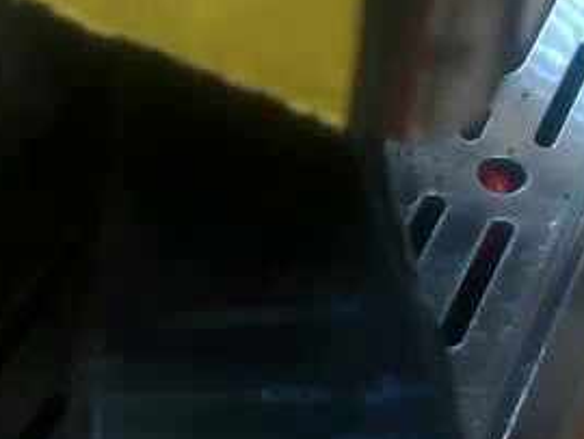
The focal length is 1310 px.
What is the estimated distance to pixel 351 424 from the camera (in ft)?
0.28

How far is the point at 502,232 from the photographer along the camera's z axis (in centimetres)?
29.0

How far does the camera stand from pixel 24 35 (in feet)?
0.89

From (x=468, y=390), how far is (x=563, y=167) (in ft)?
0.21

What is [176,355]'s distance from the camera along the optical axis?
0.09 metres

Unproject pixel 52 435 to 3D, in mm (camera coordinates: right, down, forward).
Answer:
(-46, 42, 248)

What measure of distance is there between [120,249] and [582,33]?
253 millimetres

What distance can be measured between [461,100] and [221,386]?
0.03m

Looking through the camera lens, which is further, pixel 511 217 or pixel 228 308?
pixel 511 217

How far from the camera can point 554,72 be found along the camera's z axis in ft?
1.05

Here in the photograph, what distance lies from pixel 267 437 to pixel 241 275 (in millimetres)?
14

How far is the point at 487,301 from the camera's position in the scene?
27.8cm

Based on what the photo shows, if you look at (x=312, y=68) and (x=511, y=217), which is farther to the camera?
(x=511, y=217)

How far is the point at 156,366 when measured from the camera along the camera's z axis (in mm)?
87

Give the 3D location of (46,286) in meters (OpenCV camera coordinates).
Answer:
(-0.051, 0.014, 0.270)

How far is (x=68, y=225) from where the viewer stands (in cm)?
28.1

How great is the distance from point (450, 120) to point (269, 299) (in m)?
0.02

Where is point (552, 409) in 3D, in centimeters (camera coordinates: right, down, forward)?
(5.3, 3.9, 26.7)

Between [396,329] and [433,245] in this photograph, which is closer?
[396,329]

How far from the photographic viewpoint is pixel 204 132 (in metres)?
0.10
